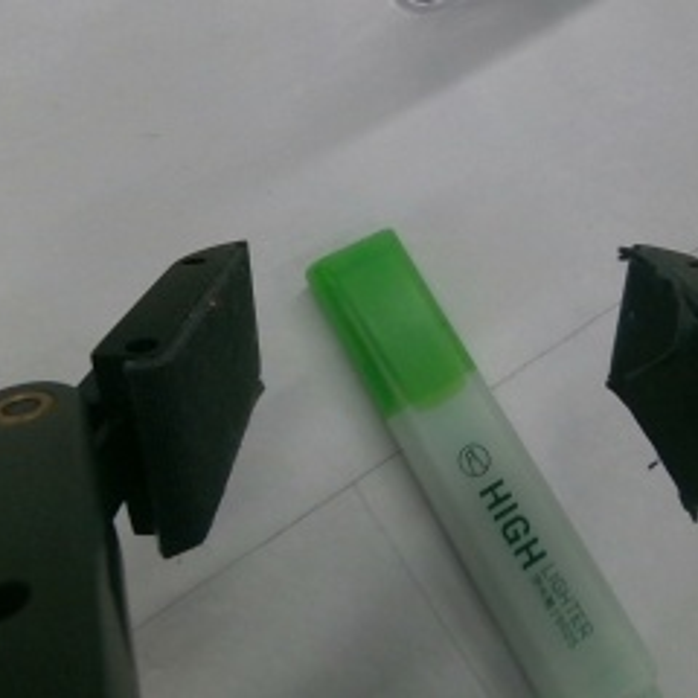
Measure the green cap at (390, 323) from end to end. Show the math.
True size ~ 4.1 cm
Opposite edges: (347, 247), (436, 404)
Apparent size = sqrt((436 - 347)**2 + (404 - 247)**2) = 180 px
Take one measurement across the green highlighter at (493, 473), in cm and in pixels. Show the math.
True size ~ 2.4 cm
Opposite edges: (434, 508), (527, 455)
Apparent size = sqrt((527 - 434)**2 + (508 - 455)**2) = 107 px
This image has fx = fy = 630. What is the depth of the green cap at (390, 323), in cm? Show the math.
Distance from the camera = focal length * true size / apparent size = 630 * 4.1 / 180 = 14.3 cm
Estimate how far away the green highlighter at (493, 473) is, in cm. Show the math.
Distance from the camera = focal length * true size / apparent size = 630 * 2.4 / 107 = 14.1 cm
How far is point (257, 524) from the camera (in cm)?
13.9
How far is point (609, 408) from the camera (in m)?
0.16
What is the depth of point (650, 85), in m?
0.19
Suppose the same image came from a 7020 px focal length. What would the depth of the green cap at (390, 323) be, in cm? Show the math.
Distance from the camera = focal length * true size / apparent size = 7020 * 4.1 / 180 = 159.9 cm
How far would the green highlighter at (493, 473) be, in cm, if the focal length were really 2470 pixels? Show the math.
Distance from the camera = focal length * true size / apparent size = 2470 * 2.4 / 107 = 55.4 cm
